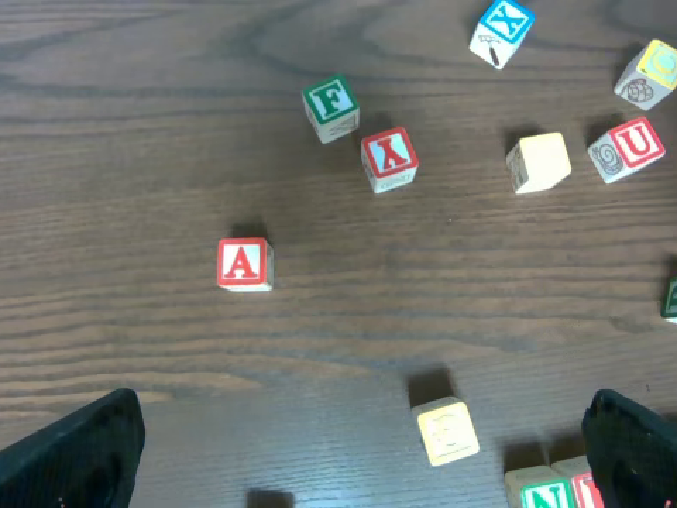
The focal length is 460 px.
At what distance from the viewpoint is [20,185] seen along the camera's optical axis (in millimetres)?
338

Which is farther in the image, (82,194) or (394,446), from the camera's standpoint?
(82,194)

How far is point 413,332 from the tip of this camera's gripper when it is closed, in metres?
0.22

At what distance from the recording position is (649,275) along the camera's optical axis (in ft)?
1.02

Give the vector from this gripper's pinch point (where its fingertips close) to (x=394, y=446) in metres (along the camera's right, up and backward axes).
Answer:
(0.033, -0.091, -0.201)

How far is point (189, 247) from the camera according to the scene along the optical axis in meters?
0.33

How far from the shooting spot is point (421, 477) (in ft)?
0.96

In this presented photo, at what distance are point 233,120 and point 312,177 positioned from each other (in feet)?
0.24

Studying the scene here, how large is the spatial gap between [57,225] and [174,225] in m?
0.08

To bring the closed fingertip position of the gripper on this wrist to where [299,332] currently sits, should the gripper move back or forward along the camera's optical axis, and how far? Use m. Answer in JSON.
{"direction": "forward", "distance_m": 0.216}

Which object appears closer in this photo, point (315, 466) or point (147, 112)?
point (315, 466)

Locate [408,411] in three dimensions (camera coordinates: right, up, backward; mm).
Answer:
(46, -104, -300)

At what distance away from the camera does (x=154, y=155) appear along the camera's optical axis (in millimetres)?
339

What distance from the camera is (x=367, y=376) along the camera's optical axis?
305 mm

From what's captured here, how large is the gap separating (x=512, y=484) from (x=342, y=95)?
10.70 inches

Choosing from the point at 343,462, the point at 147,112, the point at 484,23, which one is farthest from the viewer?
the point at 147,112

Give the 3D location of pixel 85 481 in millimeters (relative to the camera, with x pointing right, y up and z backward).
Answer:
(-44, -40, -82)

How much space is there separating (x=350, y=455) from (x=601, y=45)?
355 millimetres

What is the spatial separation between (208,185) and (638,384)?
0.33 meters

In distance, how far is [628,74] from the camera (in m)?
0.32

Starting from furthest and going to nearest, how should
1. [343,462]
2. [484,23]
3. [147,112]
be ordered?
[147,112]
[484,23]
[343,462]

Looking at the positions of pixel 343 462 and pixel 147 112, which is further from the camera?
pixel 147 112

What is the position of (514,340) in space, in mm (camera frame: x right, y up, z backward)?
(119, -59, -305)

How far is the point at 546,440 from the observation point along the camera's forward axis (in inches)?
11.54

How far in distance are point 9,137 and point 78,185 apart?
0.07 m

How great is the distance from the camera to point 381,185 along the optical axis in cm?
31.3

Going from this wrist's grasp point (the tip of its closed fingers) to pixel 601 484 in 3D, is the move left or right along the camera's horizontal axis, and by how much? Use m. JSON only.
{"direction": "right", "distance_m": 0.046}
